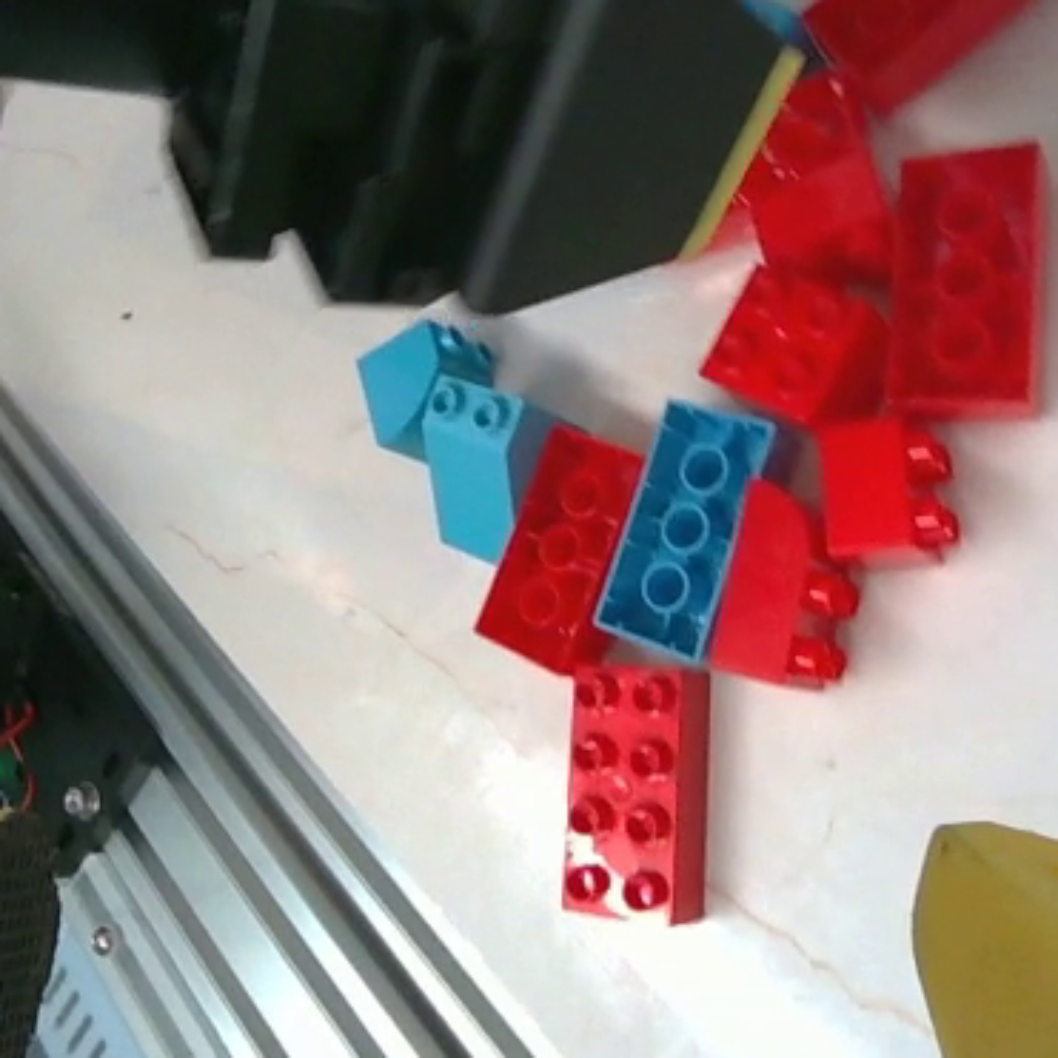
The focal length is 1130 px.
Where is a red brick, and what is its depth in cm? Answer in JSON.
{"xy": [637, 785], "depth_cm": 28.6}
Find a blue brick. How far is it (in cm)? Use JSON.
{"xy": [688, 534], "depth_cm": 29.6}
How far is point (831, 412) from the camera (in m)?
0.265
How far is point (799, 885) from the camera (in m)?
0.276
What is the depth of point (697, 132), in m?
0.160
